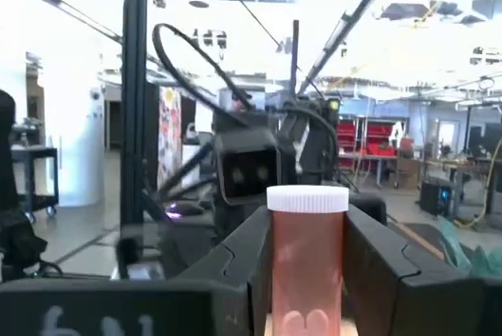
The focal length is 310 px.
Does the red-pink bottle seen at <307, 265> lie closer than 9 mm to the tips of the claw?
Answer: No
